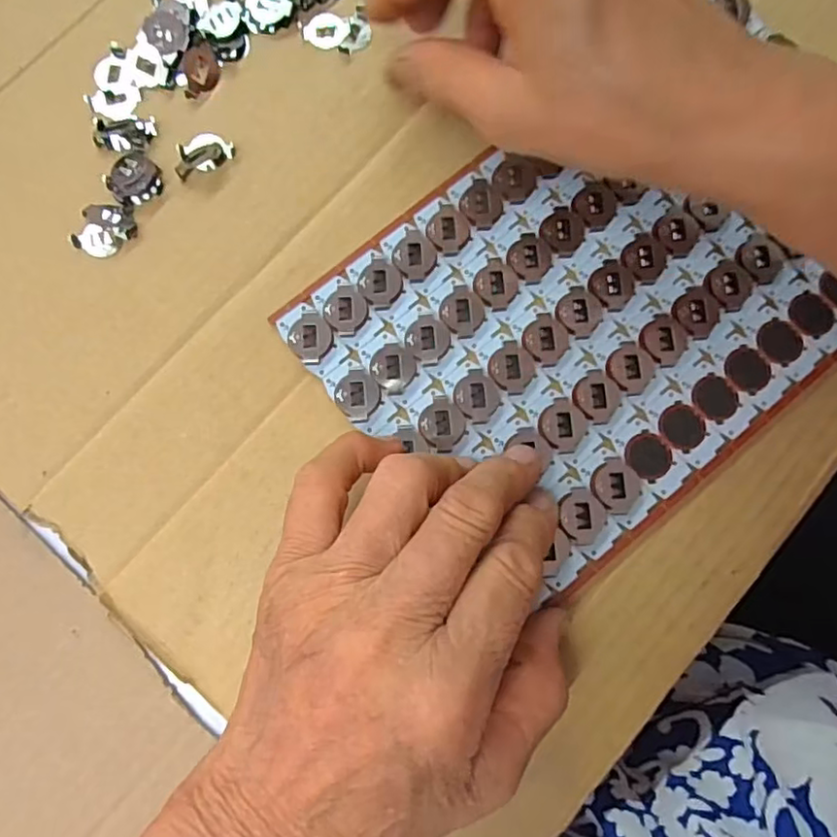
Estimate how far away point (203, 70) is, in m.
0.27
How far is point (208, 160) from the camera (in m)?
0.26
